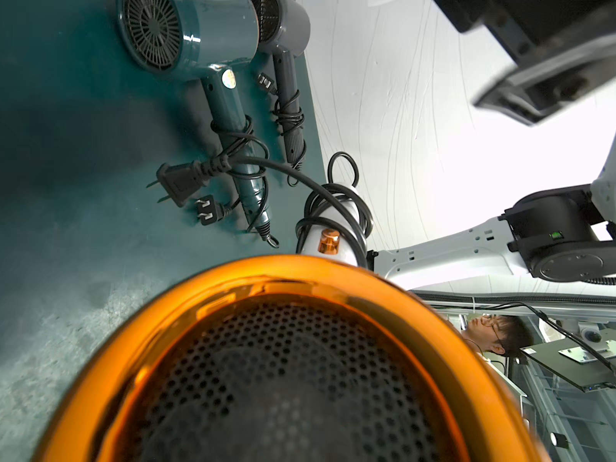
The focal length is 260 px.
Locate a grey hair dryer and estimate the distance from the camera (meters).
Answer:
[288, 36], 0.362 meters

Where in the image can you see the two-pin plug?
(178, 183)

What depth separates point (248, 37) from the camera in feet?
0.795

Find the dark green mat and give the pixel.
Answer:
[17,159]

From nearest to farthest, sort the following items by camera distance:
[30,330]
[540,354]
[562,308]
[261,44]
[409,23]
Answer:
[30,330] < [261,44] < [409,23] < [562,308] < [540,354]

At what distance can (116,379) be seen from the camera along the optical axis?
0.194ft

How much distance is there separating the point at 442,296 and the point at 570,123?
18.46 inches

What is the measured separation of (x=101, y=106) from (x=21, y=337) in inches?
5.83

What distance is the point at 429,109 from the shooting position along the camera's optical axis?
63.9 centimetres

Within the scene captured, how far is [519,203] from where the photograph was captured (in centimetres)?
37.1

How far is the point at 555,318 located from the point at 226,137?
89.2 cm

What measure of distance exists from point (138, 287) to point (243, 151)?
6.28 inches

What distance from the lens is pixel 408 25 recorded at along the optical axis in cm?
58.7

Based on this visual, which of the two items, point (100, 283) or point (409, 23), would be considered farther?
point (409, 23)

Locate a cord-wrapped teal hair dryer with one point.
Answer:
[206, 40]

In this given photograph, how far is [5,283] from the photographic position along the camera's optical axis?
0.410 feet

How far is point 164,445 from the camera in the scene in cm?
5.6

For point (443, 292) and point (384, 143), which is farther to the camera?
point (443, 292)

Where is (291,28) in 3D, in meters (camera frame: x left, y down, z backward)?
(0.025, -0.271, -0.361)

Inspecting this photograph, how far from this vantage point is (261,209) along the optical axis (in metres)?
0.306

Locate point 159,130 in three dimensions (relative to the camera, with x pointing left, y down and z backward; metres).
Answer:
(0.135, -0.085, -0.220)

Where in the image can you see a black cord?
(278, 166)
